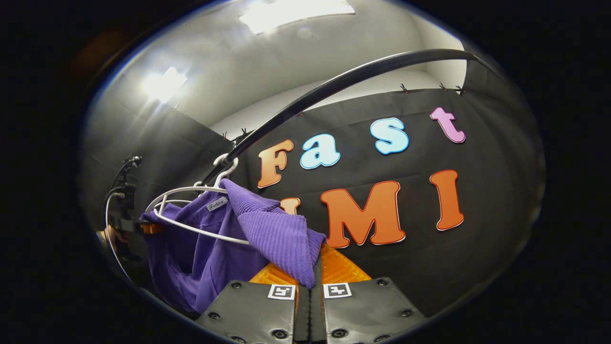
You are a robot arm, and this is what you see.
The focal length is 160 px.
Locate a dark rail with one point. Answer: column 343, row 81
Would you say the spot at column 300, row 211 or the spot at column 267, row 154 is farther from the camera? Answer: spot at column 267, row 154
